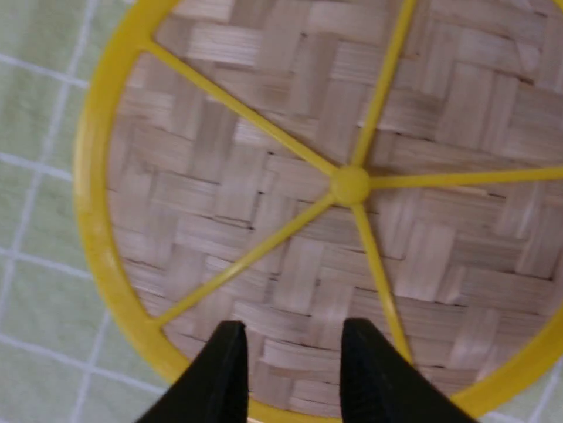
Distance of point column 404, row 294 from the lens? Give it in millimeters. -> 197 mm.
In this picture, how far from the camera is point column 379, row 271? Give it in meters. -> About 0.192 m.
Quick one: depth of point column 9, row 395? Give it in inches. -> Roughly 9.7 in.
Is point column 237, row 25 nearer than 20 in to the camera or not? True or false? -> true
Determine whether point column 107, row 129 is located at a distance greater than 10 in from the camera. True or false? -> false
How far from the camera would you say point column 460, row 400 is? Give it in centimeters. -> Maybe 21.0 cm.
